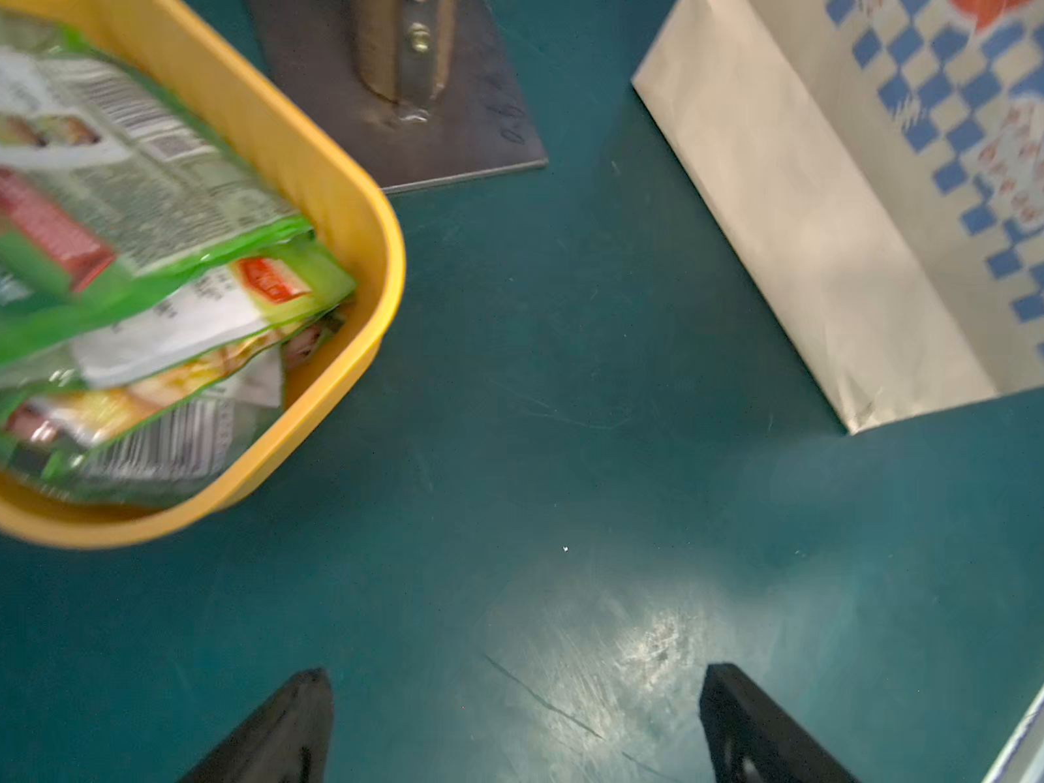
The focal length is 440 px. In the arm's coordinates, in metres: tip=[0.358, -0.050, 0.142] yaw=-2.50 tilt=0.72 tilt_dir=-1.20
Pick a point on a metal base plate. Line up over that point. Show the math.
Metal base plate: at (477, 137)
Where the gripper would land: (459, 582)
Offset right in the image ≈ 0.003 m
Offset up in the image ≈ 0.235 m
Image right, in the arm's axes = (cos(yaw), sin(yaw)) = (cos(-2.50), sin(-2.50)) = (-0.801, -0.598)
Image up, in the arm's axes = (-sin(yaw), cos(yaw)) = (0.598, -0.801)
Move = offset right · image right + offset up · image up = 0.003 · (-0.801, -0.598) + 0.235 · (0.598, -0.801) = (0.138, -0.190) m
New position = tip + move = (0.358, -0.050) + (0.138, -0.190) = (0.496, -0.240) m
Length of the move = √(0.138² + (-0.190)²) = 0.235 m
Lined up to begin with (within 0.02 m)? 0.235 ≥ 0.02, so no
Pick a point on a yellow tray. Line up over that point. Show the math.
Yellow tray: at (156, 34)
Where the gripper would land: (459, 582)
Offset right in the image ≈ -0.135 m
Offset up in the image ≈ 0.211 m
Image right, in the arm's axes = (cos(yaw), sin(yaw)) = (cos(-2.50), sin(-2.50)) = (-0.801, -0.598)
Image up, in the arm's axes = (-sin(yaw), cos(yaw)) = (0.598, -0.801)
Move = offset right · image right + offset up · image up = -0.135 · (-0.801, -0.598) + 0.211 · (0.598, -0.801) = (0.234, -0.088) m
New position = tip + move = (0.358, -0.050) + (0.234, -0.088) = (0.592, -0.138) m
Length of the move = √(0.234² + (-0.088)²) = 0.250 m
Lined up to begin with (within 0.02 m)? 0.250 ≥ 0.02, so no
